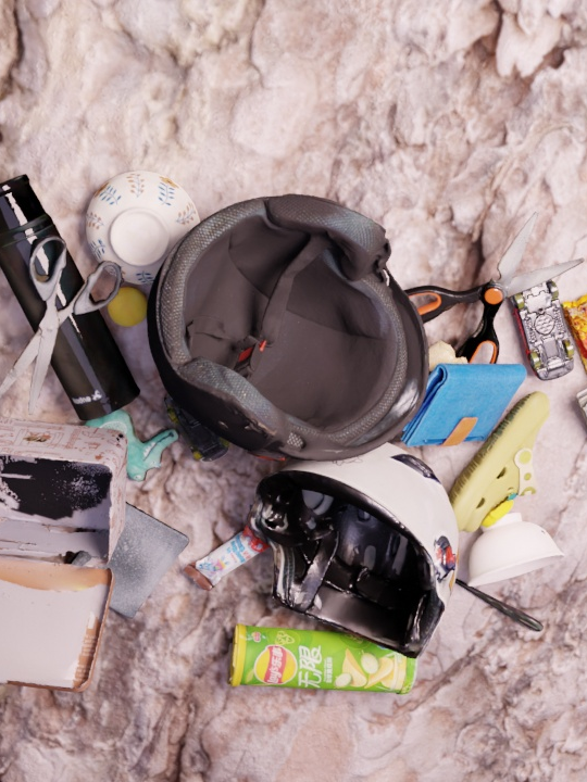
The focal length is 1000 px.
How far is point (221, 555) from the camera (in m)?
1.12
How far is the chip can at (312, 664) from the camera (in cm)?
117.8
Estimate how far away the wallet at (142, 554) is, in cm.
112.1
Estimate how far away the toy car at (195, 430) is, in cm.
107.4
